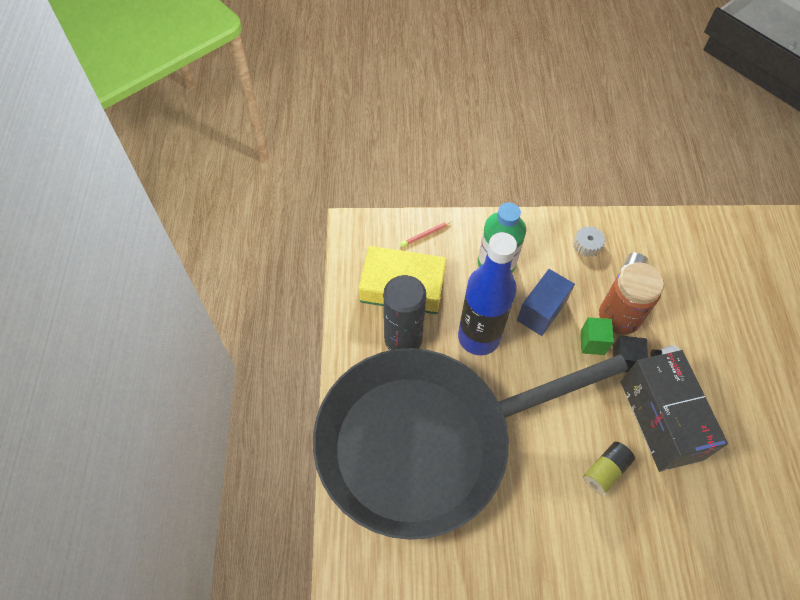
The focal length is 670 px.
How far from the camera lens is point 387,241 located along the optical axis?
3.343ft

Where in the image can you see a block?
(596, 336)

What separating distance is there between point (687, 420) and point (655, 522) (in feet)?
0.433

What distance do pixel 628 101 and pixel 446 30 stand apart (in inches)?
24.61

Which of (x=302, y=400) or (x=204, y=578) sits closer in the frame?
(x=204, y=578)

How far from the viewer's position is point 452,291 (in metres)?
0.978

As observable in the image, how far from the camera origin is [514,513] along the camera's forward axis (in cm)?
82.6

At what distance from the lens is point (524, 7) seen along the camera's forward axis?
7.390ft

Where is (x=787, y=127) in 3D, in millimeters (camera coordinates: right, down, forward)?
(1151, -512, 2003)

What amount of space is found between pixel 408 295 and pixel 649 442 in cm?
36.3

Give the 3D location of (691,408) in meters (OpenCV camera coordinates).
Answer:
(0.353, 0.131, 0.816)

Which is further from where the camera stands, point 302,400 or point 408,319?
point 302,400

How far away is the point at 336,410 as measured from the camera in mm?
865

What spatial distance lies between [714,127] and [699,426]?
4.862 ft

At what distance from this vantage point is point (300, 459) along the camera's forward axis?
150.4 cm

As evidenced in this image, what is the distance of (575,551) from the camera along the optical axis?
0.806 m

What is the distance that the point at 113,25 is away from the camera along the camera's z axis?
59.58 inches

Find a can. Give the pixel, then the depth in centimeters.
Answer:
[404,312], 81.3 centimeters

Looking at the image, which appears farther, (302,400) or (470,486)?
(302,400)
